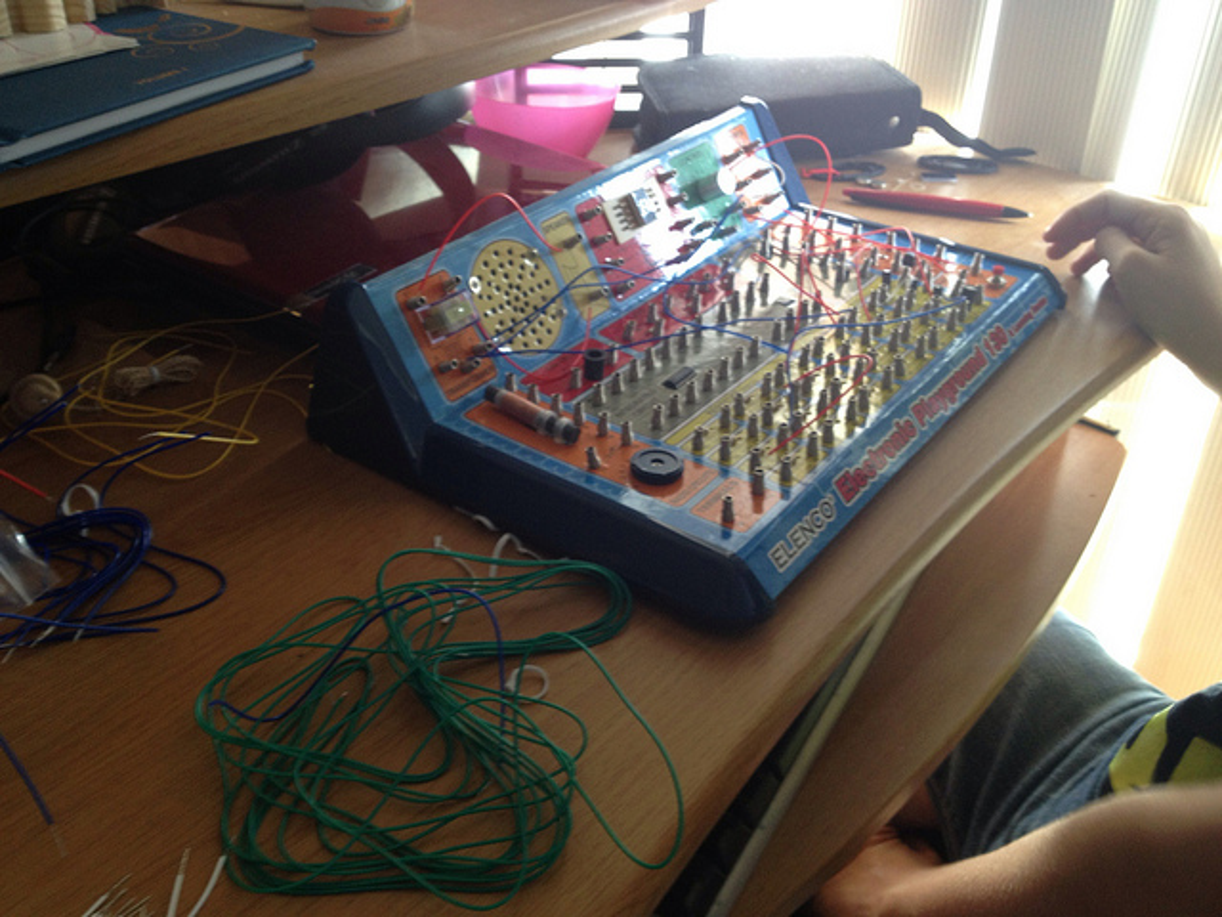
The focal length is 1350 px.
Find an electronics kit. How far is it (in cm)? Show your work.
Position in the image: (671, 363)
Endpoints: (316, 398), (1060, 300)
Size in pixels = sqrt((1060 - 316)^2 + (398 - 300)^2) = 750 px
Real size ≈ 35.9 cm
Distance = focal length * real size / size in pixels = 1350 * 35.9 / 750 = 64.6 cm
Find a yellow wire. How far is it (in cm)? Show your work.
Position in the image: (168, 415)
Endpoints: (31, 432), (308, 375)
Size in pixels = sqrt((308 - 31)^2 + (432 - 375)^2) = 283 px
Real size ≈ 14.5 cm
Distance = focal length * real size / size in pixels = 1350 * 14.5 / 283 = 69.2 cm
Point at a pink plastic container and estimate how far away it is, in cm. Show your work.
Position in the image: (547, 106)
Endpoints: (472, 100), (613, 111)
Size in pixels = sqrt((613 - 472)^2 + (111 - 100)^2) = 141 px
Real size ≈ 9.7 cm
Distance = focal length * real size / size in pixels = 1350 * 9.7 / 141 = 92.9 cm
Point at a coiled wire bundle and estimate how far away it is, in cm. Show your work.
Position in the image: (390, 784)
Endpoints: (226, 799), (611, 681)
Size in pixels = sqrt((611 - 226)^2 + (799 - 681)^2) = 403 px
Real size ≈ 15.3 cm
Distance = focal length * real size / size in pixels = 1350 * 15.3 / 403 = 51.3 cm
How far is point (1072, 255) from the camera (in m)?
0.853
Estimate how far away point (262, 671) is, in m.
0.542
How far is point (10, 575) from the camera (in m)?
0.574
